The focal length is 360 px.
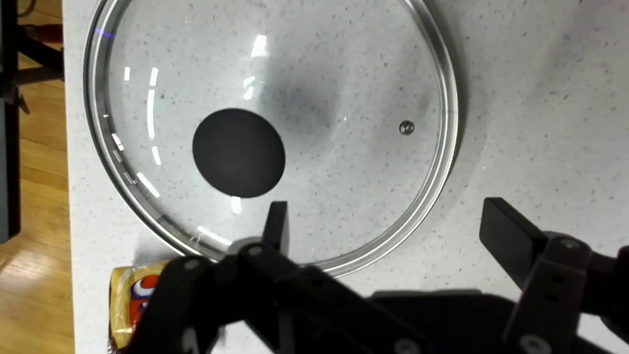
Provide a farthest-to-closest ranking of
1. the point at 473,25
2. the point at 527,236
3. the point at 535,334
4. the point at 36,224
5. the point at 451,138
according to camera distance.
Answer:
the point at 36,224, the point at 451,138, the point at 473,25, the point at 527,236, the point at 535,334

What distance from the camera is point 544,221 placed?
0.277m

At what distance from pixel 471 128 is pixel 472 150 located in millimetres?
17

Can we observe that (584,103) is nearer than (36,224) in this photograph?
Yes

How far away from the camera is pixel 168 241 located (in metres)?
0.314

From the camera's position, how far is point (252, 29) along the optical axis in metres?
0.250

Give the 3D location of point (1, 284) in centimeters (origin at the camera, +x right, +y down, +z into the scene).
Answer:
(-150.0, 53.1, 170.0)

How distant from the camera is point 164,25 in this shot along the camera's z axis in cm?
25.7

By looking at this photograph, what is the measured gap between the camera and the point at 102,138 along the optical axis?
28.7cm

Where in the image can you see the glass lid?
[343,182]

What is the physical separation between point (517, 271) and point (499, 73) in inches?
6.24

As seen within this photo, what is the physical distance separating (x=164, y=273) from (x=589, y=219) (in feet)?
0.988

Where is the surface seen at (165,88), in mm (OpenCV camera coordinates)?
(-117, -64, 275)

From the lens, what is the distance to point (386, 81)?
252 millimetres

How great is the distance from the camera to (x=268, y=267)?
0.337ft

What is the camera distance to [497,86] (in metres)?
0.245

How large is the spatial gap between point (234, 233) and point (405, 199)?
151 millimetres
